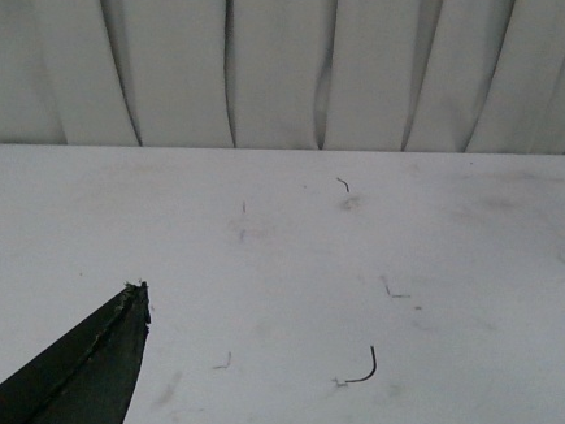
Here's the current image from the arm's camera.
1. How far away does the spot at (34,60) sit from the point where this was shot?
Approx. 56.0cm
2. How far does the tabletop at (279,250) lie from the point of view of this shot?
Approx. 50.4cm
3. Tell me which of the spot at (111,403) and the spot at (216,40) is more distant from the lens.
The spot at (216,40)
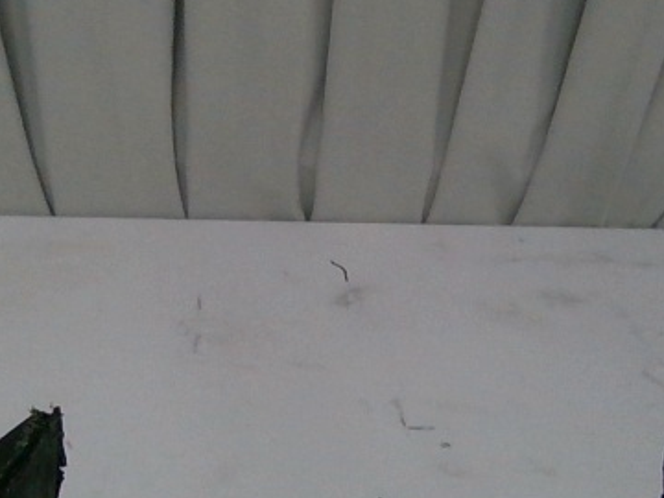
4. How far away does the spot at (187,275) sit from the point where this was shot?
Approx. 60.7cm
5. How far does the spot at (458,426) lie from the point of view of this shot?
Approx. 47.5cm
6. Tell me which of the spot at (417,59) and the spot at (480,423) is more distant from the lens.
The spot at (417,59)
